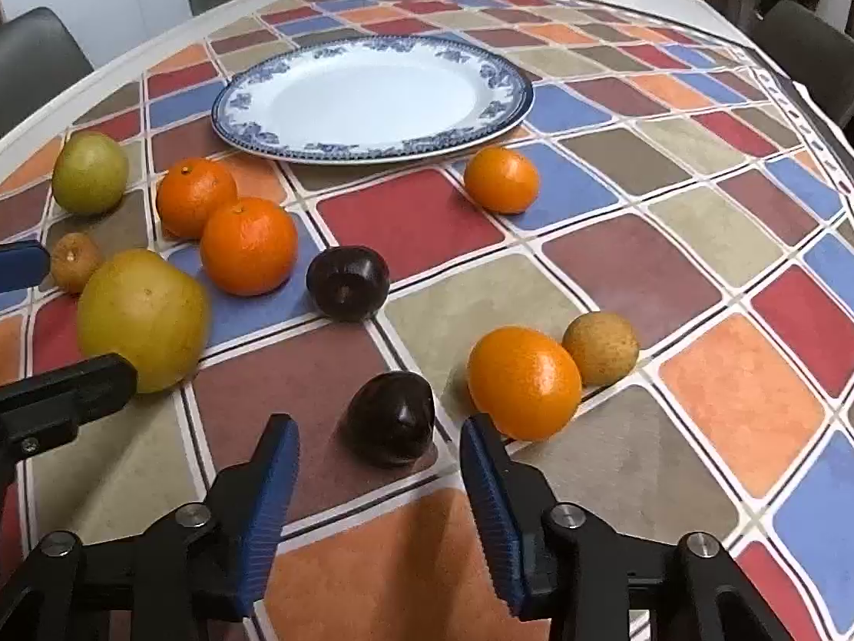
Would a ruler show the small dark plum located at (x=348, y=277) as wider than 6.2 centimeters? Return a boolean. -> False
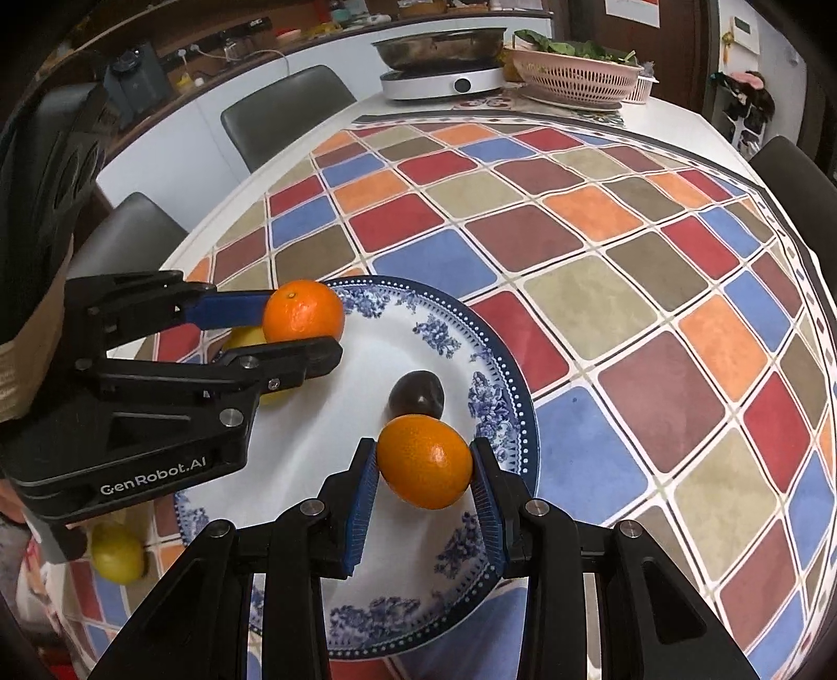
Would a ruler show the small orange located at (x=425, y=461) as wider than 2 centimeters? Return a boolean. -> True
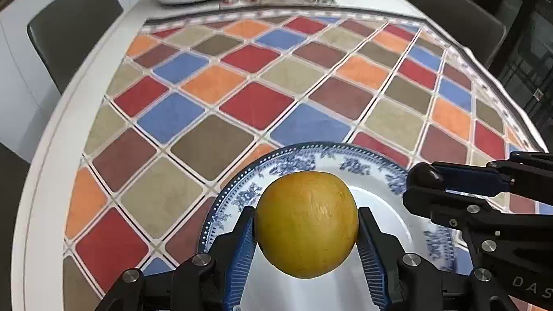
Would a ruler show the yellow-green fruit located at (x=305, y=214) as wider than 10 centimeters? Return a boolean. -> False
